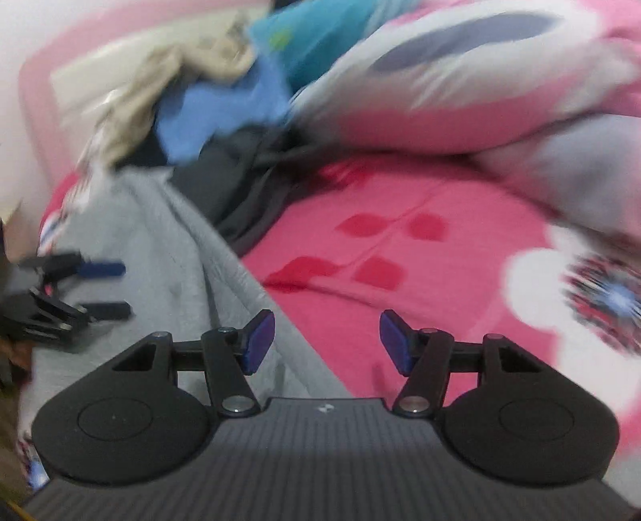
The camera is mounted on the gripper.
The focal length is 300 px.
<question>is the pink flowered sheet @ (400,261) more distant from the lens than pixel (126,180)
(Y/N)</question>
<answer>N</answer>
<question>is pixel (240,243) more distant from the lens than pixel (214,78)
(Y/N)</question>
<answer>N</answer>
<question>is pixel (322,314) more distant from the lens than pixel (167,97)
(Y/N)</question>
<answer>N</answer>
<question>is pixel (190,234) more distant from the lens than pixel (136,91)
(Y/N)</question>
<answer>N</answer>
<question>What's the distance between the pink flowered sheet @ (400,261) and pixel (240,243)? Reply in plain English.</question>
<answer>The estimated distance from pixel (240,243) to the pink flowered sheet @ (400,261) is 172 millimeters.</answer>
<question>What distance is there between pixel (136,91) and pixel (214,78)? Reply in plain English.</question>
<answer>In the real scene, pixel (136,91) and pixel (214,78) are separated by 150 millimeters, point to point.</answer>
